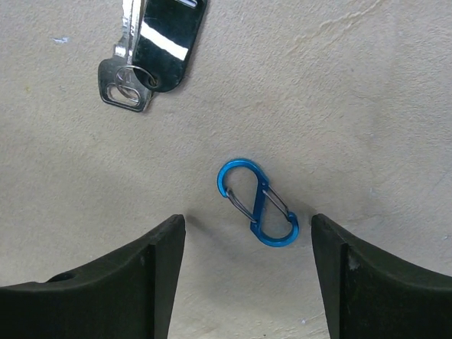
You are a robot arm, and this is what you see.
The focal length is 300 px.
Suppose someone exchanges the positions of the blue clip and the black tag at (170, 22); where would the black tag at (170, 22) sit relative to the blue clip in the photo, right or left?
[A] right [B] left
=> [A]
Which has less clearance from the photo's bottom edge, the blue clip or the black tag at (170, 22)?
[A] the black tag [B] the blue clip
=> [B]
Treating the image as a 2D array with row 0 at the bottom, is the black tag at (170, 22) in a lower-numbered row than the blue clip?
[A] no [B] yes
=> [A]
Suppose a tracker confused the two and placed the black tag at (170, 22) at the blue clip's location. In the image, is its error toward the left or right?
[A] left [B] right
=> [B]
